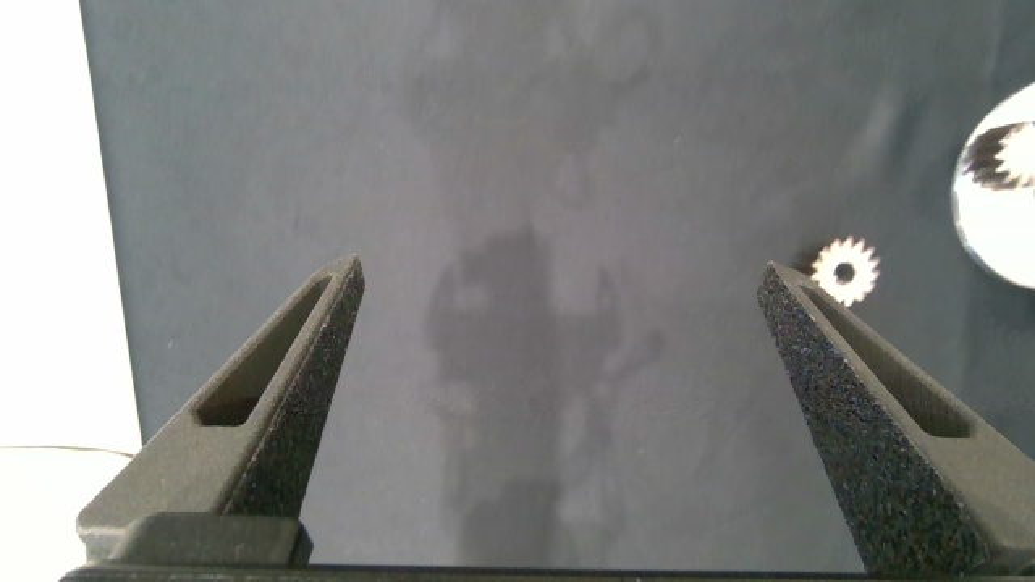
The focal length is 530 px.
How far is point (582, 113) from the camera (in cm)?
34.6
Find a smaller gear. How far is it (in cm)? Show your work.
Position in the image: (846, 272)
Endpoints: (824, 249), (873, 289)
Span in the image = √((873 − 824)² + (289 − 249)²) = 63 px
Real span ≈ 4.2 cm
Distance from the camera = focal length × real span / span in the image = 530 × 4.2 / 63 = 35.3 cm
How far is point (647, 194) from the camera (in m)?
0.353
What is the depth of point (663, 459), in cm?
37.5
